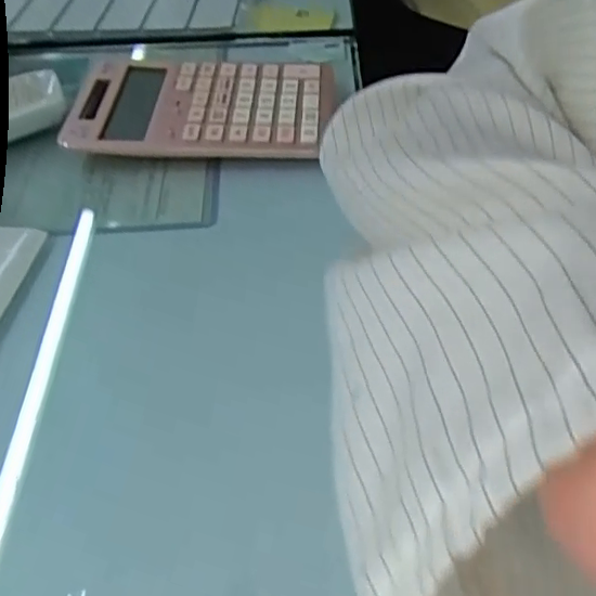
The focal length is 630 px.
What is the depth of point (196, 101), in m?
0.433
